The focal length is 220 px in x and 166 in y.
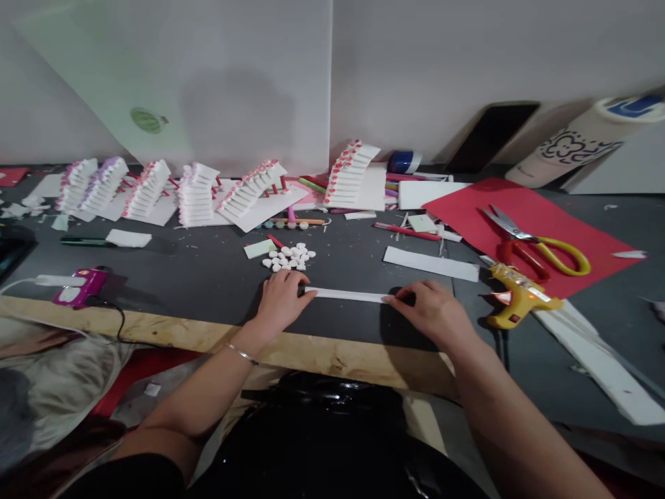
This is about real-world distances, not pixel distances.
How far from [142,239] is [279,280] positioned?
349mm

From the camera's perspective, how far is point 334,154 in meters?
0.529

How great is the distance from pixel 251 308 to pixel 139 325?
222 mm

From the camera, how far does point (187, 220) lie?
450 millimetres

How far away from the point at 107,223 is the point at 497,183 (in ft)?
3.039

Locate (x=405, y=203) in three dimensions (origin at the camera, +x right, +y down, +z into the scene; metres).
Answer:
(0.150, -0.132, 0.530)

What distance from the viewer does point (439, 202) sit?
532mm

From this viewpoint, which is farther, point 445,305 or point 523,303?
point 523,303

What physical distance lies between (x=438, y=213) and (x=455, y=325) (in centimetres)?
30.0

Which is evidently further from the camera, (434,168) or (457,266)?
(434,168)

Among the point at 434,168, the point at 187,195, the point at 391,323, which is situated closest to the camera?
the point at 391,323

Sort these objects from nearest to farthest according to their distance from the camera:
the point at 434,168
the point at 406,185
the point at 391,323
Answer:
the point at 391,323 < the point at 406,185 < the point at 434,168

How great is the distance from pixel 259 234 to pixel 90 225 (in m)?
0.454

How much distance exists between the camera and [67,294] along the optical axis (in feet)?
1.039

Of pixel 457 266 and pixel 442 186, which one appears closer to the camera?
pixel 457 266

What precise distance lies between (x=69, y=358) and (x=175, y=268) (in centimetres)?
46.2

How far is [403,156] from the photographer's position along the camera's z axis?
21.31 inches

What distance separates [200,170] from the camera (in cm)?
44.3

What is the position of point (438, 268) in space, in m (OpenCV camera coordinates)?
(0.186, 0.046, 0.460)

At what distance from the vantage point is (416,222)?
1.655 feet

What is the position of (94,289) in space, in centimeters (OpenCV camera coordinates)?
(-48.7, 10.9, 34.4)

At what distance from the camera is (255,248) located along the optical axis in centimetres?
43.7

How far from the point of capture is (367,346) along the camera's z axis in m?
0.372
